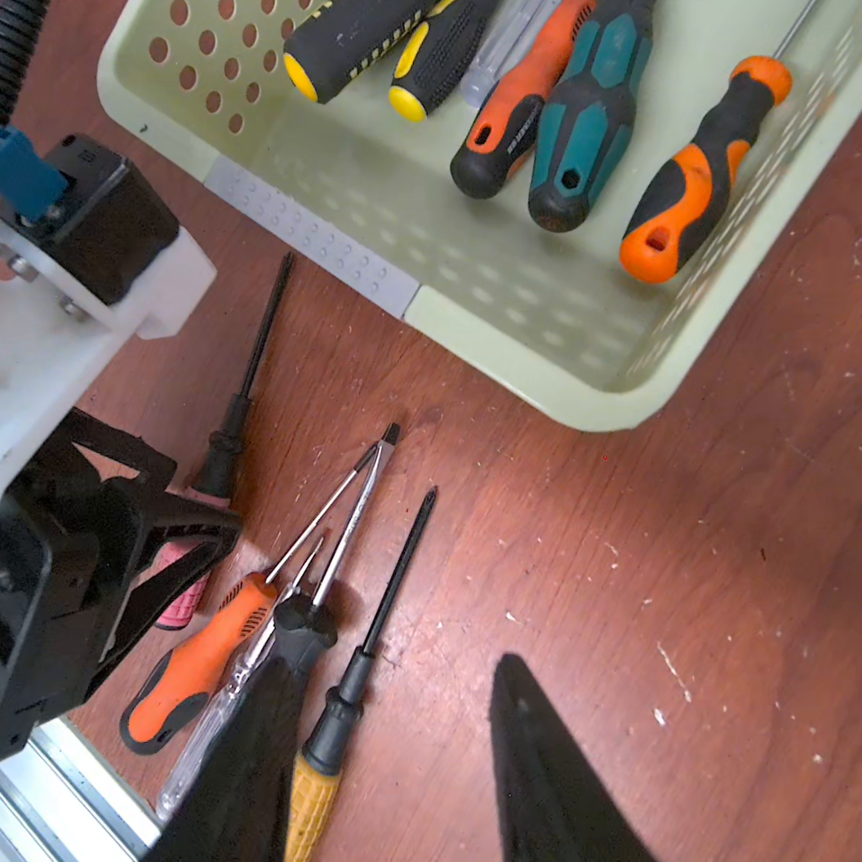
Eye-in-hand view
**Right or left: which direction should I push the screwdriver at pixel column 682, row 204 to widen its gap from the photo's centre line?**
right

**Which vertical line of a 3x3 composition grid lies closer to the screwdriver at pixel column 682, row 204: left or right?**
right

